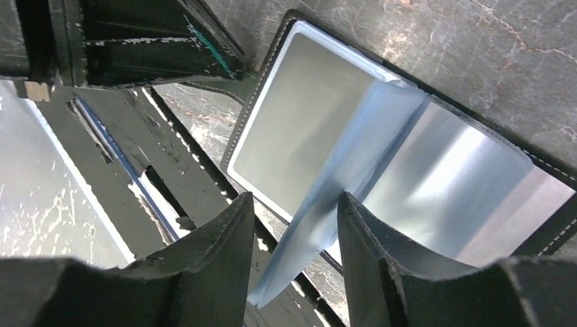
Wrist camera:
With the spot at pixel (279, 281) set to zero depth, the spot at pixel (246, 168) sits at 6.1 cm.
Comparing the spot at pixel (69, 58) with the spot at pixel (169, 112), the nearer to the camera is the spot at pixel (69, 58).
The spot at pixel (396, 27) is at a depth of 15.3 cm.
Ranking the spot at pixel (264, 236) and the spot at pixel (471, 26) by depth, the farther comes out as the spot at pixel (264, 236).
Going straight from the spot at pixel (264, 236) to the spot at pixel (279, 281) covers 6.4 cm.
